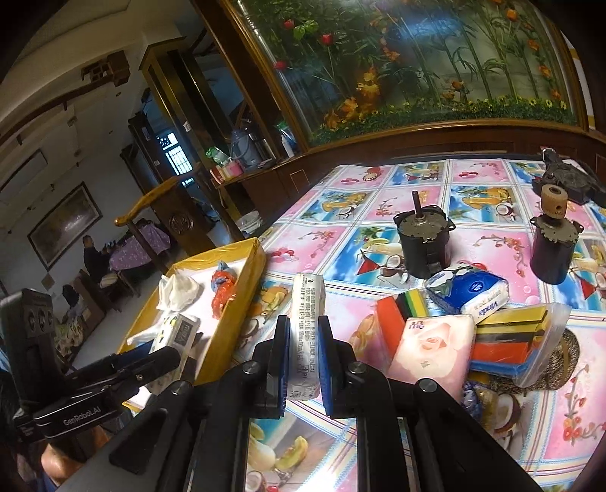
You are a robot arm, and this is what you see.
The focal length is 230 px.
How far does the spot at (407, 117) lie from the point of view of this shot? about 98.9 cm
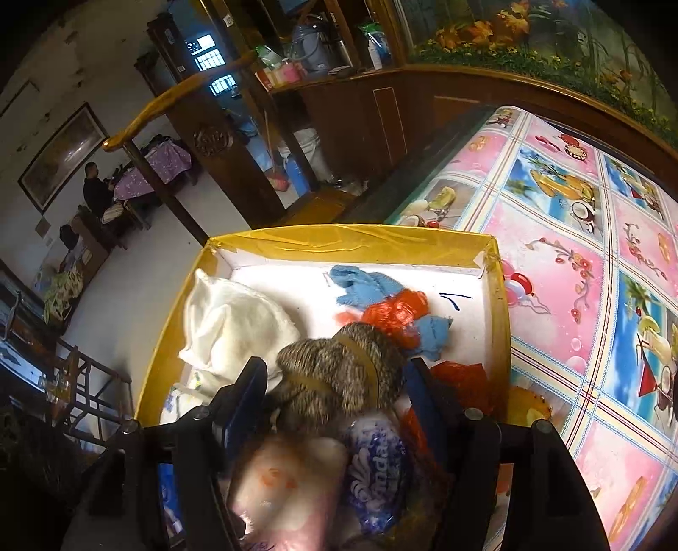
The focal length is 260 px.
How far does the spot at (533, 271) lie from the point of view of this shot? about 16.7 cm
